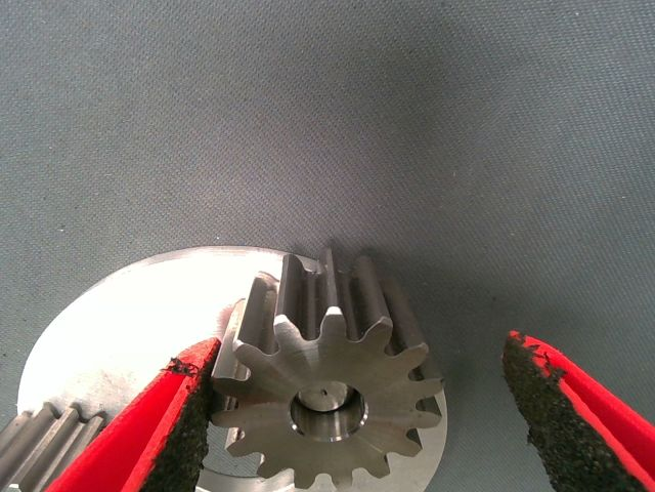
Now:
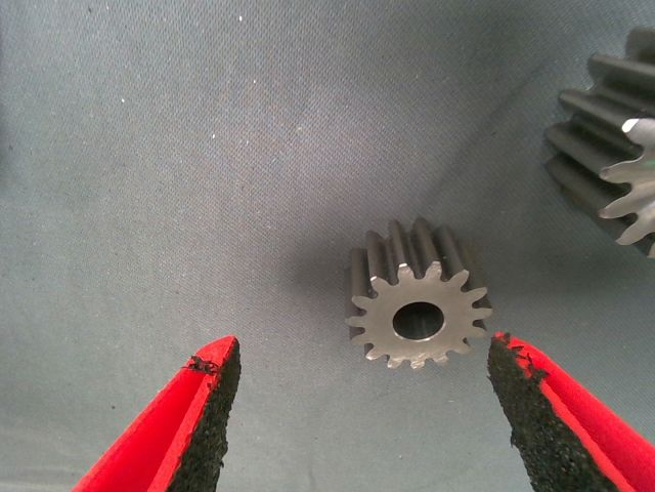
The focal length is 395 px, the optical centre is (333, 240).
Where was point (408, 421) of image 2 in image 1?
out of view
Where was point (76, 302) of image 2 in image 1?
out of view
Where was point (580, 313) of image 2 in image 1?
out of view
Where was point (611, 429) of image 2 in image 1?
on the gripper
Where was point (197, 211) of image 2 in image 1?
out of view
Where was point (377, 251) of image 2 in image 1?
on the gripper
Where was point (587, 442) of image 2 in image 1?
on the gripper
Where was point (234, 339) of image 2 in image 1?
on the gripper
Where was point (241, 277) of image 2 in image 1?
out of view
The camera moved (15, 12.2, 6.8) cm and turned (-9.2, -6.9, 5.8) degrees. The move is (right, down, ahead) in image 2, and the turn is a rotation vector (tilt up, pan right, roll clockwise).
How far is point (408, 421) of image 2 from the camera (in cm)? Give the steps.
Match in image 1: out of view, so can't triangulate
Estimated depth ≈ 17.2 cm
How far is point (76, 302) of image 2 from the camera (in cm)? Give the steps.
Match in image 1: out of view, so can't triangulate
Estimated depth ≈ 13.9 cm
